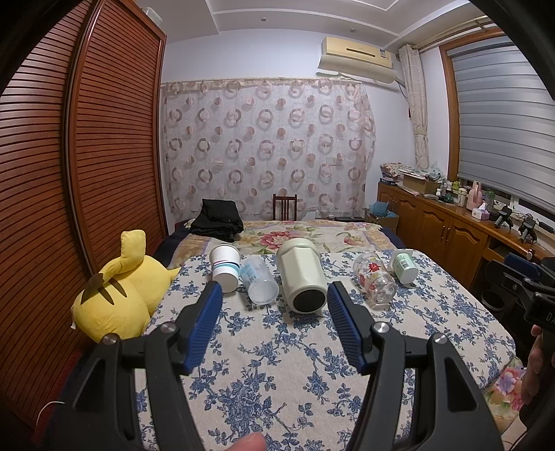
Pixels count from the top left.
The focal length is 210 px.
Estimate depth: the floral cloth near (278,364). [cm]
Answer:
Depth: 24.6cm.
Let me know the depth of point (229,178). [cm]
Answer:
Approximately 211.0cm.
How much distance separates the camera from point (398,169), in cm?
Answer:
Around 188.2cm.
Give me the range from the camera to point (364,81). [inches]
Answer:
Somewhere near 70.9in.
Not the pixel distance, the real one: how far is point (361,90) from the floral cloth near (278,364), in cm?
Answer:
The distance is about 250.4cm.
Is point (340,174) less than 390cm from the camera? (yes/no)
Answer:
yes
